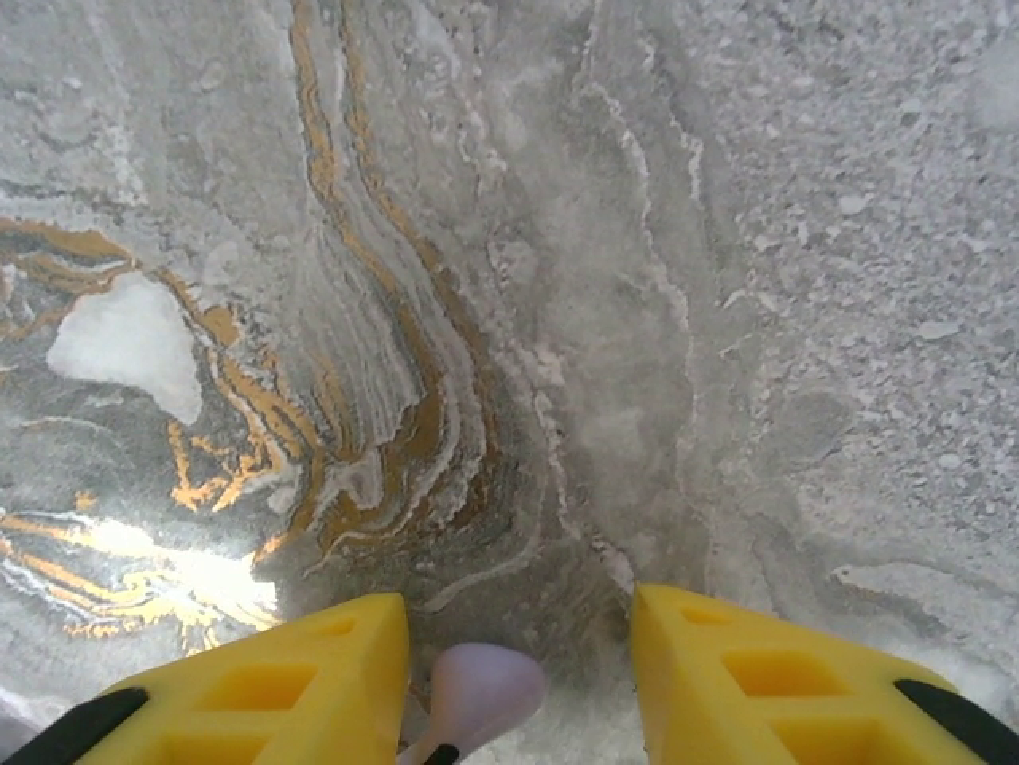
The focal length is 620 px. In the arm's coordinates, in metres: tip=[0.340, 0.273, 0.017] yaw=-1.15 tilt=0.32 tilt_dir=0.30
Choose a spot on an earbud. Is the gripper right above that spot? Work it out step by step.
Earbud: pixel (478, 694)
Spot straight below the gripper: (518, 614)
Gap right in the picture ≈ -0.006 m
Gap up in the picture ≈ -0.008 m
Picture right, in the arm's axes = (cos(yaw), sin(yaw)) = (cos(-1.15), sin(-1.15)) = (0.408, -0.913)
Picture up, in the arm's axes = (-sin(yaw), cos(yaw)) = (0.913, 0.408)
Move = gap right * picture right + gap up * picture up = -0.006 * (0.408, -0.913) + (-0.008) * (0.913, 0.408) = (-0.010, 0.002) m
Goal = tip + move = (0.340, 0.273) + (-0.010, 0.002) = (0.330, 0.275) m
Length of the move = sqrt((-0.010)^2 + 0.002^2) = 0.010 m
Lined up (within 0.02 m)? 0.010 < 0.02, so yes
